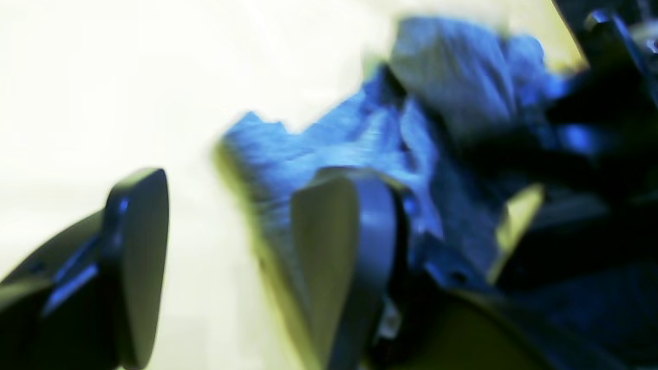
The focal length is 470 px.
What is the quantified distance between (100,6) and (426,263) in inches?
8.41

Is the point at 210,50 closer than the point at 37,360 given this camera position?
No

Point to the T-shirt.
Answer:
(448,75)

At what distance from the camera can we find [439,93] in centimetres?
30.9

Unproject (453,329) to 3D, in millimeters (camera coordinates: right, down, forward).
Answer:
(20, 23, 77)

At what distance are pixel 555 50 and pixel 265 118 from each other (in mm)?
530

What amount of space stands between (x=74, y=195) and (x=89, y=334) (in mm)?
124

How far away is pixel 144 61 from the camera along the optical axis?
23.0cm

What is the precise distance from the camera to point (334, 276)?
95 millimetres

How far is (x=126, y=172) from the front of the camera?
20.5 cm

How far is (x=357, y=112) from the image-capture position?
12.44 inches

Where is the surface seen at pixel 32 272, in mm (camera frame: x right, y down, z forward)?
(-51, 15, 73)

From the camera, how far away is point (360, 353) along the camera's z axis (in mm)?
92

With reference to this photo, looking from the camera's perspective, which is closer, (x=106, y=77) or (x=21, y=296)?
(x=21, y=296)

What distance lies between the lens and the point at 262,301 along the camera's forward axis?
0.234 m

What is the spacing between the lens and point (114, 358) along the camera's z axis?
0.302ft

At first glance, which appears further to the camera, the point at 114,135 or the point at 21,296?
the point at 114,135

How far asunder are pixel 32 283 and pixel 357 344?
0.060 m
